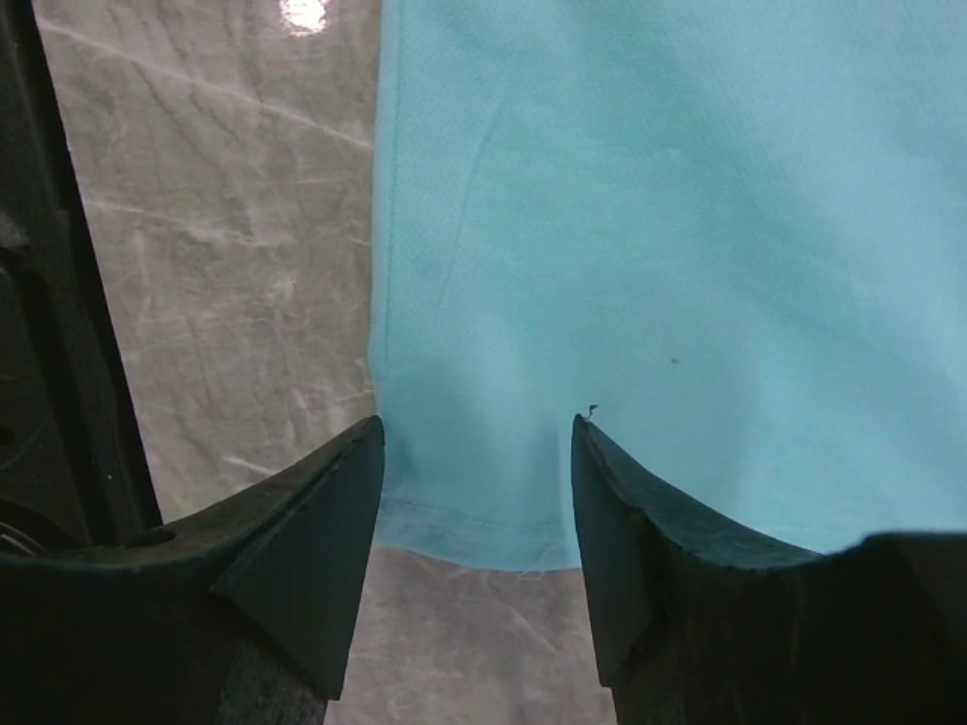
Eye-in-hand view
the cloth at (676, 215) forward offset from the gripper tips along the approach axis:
5 cm.
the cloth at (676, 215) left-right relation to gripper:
Right.
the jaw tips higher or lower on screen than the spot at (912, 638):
Higher.
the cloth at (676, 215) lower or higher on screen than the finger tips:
Higher.
